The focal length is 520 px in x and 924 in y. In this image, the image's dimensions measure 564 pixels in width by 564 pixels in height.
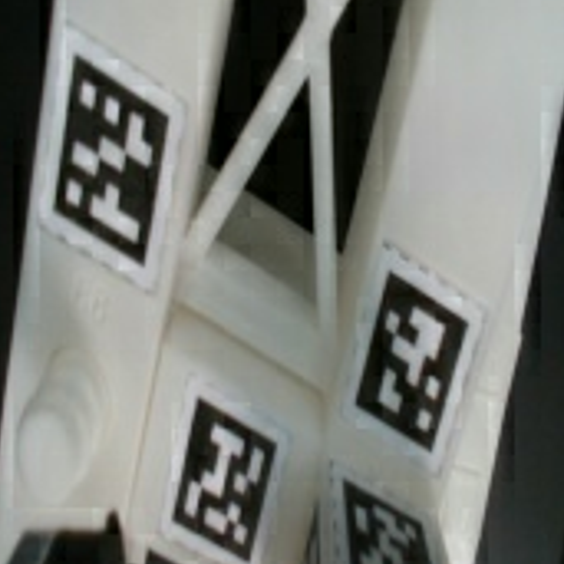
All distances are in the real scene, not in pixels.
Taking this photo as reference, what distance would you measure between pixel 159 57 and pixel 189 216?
0.022m

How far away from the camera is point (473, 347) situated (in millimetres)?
116

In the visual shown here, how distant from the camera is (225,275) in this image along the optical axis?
0.125 meters

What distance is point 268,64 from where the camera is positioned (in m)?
0.202

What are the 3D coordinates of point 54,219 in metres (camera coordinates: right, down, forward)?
(-0.048, -0.007, 0.114)

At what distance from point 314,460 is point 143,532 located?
1.68 inches

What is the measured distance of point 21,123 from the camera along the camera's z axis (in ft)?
0.697

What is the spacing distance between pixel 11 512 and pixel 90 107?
0.059 metres

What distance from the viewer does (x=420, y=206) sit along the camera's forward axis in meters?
0.111

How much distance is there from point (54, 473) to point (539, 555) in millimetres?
218

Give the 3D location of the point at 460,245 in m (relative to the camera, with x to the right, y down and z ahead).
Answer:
(0.039, -0.004, 0.112)

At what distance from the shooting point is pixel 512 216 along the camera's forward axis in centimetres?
11.0

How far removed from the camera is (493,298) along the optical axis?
0.114 metres

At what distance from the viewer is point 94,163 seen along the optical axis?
0.112m

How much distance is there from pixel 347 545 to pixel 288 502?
2.5 centimetres

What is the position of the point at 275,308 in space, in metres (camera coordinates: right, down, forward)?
(-0.002, 0.004, 0.126)

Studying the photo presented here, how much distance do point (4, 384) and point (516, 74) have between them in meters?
0.217

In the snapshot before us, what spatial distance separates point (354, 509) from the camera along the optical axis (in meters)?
0.111
